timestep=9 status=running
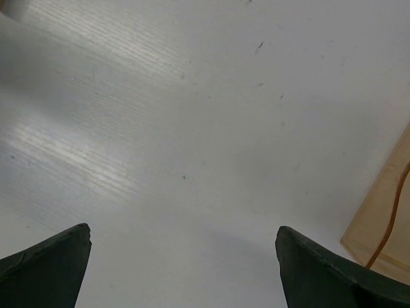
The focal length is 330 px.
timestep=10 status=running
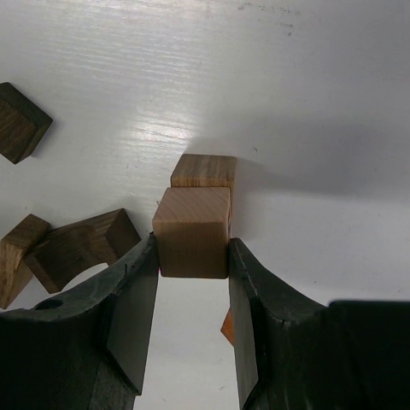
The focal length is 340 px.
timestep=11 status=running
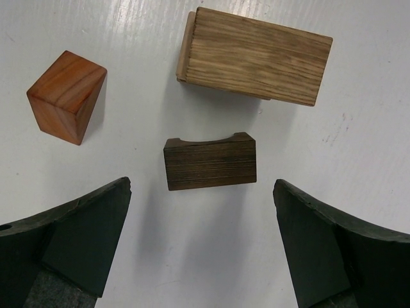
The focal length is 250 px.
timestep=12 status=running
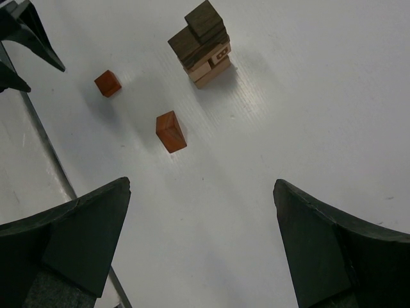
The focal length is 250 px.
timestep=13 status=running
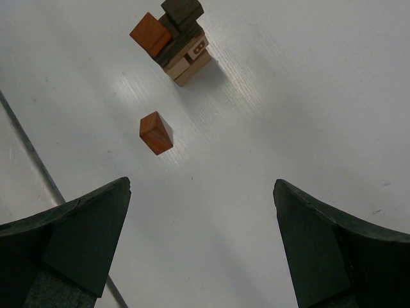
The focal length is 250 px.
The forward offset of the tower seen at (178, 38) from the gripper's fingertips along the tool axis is 17.5 centimetres.
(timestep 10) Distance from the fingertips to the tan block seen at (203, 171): 3.6 centimetres.
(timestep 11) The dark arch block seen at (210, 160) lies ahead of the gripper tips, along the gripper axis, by 1.9 centimetres.
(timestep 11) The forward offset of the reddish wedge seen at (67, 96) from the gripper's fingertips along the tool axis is 4.1 centimetres.
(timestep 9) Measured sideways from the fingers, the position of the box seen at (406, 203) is 18.3 centimetres to the right.
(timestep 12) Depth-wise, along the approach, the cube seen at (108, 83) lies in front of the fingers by 24.8 centimetres.
